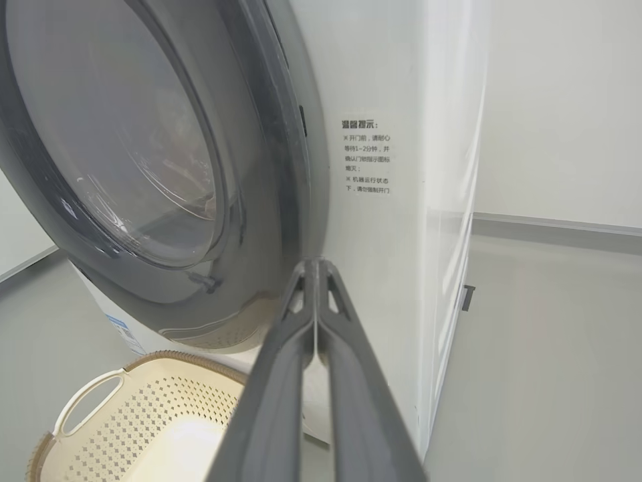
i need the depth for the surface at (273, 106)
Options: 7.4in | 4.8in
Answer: 7.4in
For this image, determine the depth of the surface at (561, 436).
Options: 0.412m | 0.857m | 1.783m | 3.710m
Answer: 0.412m
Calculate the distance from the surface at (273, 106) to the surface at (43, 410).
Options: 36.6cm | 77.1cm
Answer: 77.1cm
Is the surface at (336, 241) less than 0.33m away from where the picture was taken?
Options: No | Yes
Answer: Yes
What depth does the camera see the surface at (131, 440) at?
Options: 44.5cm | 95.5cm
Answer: 44.5cm
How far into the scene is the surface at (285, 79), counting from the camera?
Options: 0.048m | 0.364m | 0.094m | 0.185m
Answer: 0.185m
